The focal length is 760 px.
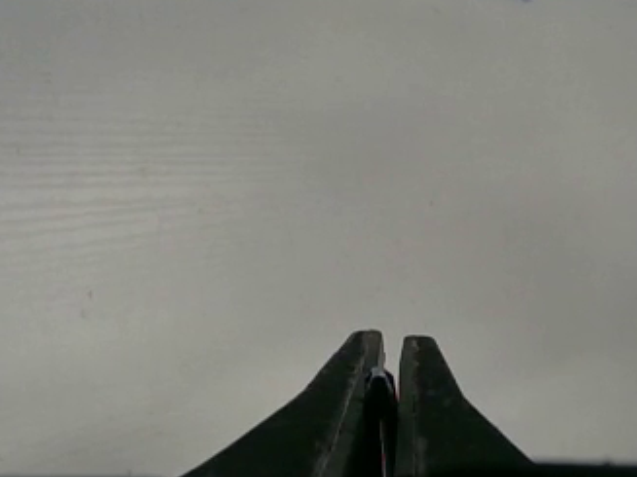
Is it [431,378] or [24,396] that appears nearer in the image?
[431,378]

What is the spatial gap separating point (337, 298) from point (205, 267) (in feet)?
0.252

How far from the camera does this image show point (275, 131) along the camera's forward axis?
14.15 inches

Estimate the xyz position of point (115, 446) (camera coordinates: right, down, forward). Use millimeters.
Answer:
(-79, 82, 308)

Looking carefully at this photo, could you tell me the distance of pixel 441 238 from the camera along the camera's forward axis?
1.417 feet

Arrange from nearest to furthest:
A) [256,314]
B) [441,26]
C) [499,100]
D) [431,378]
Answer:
[431,378] < [256,314] < [441,26] < [499,100]

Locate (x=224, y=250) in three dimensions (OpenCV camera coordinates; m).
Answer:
(-0.040, 0.005, 0.342)

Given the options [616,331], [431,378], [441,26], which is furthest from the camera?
[616,331]

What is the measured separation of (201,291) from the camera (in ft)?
1.094

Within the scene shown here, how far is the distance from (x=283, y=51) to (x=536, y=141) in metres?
0.208

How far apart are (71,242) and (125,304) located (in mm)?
33

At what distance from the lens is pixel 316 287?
0.374m

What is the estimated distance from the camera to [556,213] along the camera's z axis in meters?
0.510

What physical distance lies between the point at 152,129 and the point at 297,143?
0.073 m

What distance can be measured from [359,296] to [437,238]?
0.068 m

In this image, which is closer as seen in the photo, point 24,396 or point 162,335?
point 24,396

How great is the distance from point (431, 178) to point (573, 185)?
0.150m

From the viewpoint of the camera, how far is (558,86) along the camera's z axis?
510 millimetres

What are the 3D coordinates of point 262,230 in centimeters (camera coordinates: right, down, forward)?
(-2.5, -0.3, 35.4)

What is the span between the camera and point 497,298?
0.466 m

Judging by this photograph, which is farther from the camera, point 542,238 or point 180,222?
point 542,238

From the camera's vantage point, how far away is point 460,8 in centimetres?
44.4

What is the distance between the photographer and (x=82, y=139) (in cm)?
30.2
